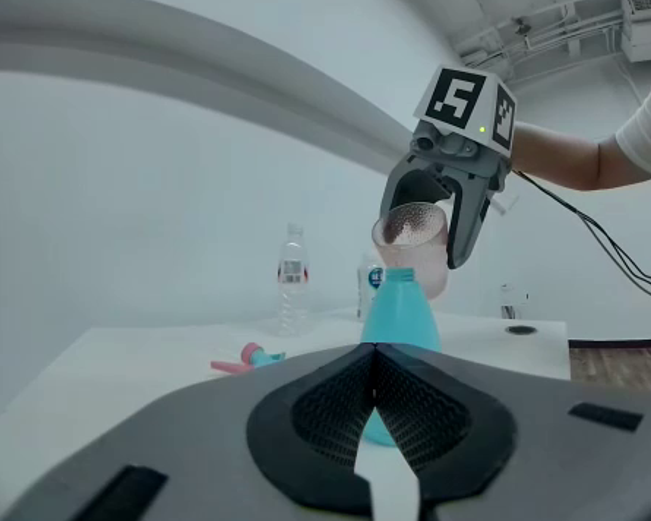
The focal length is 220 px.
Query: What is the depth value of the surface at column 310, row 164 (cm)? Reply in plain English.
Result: The depth of the surface at column 310, row 164 is 72.1 centimetres.
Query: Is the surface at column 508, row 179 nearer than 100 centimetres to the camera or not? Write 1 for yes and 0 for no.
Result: 0
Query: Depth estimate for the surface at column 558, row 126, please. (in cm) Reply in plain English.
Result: The surface at column 558, row 126 lies at roughly 127.1 centimetres from the camera.
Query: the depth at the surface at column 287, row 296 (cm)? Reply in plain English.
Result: Along the camera's viewing axis, the surface at column 287, row 296 is 43.8 centimetres out.
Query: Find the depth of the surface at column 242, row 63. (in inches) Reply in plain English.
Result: The range from the camera to the surface at column 242, row 63 is 20.2 inches.
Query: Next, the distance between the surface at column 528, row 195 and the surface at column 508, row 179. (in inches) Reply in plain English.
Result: The distance from the surface at column 528, row 195 to the surface at column 508, row 179 is 12.1 inches.
